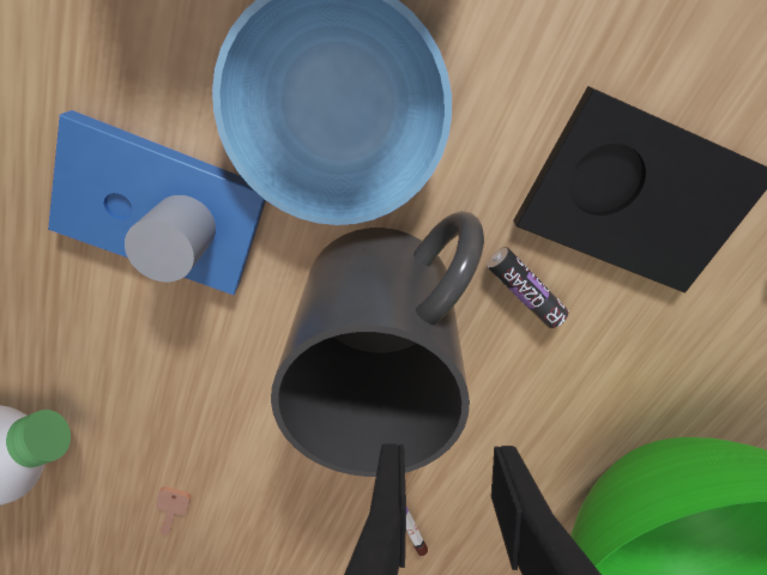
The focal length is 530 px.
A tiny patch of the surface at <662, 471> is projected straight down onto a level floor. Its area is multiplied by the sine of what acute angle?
20 deg.
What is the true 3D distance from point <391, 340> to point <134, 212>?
14.7 centimeters.
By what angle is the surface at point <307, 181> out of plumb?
45 deg.
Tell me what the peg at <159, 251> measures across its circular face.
3.0 centimeters.
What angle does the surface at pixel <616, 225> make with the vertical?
90 deg.
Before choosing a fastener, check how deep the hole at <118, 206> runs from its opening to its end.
0.3 centimeters.
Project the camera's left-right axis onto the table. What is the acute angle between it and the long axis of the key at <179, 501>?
69 deg.
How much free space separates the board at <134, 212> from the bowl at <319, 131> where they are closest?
1.1 centimeters.
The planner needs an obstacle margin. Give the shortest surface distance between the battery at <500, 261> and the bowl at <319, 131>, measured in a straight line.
5.9 centimeters.
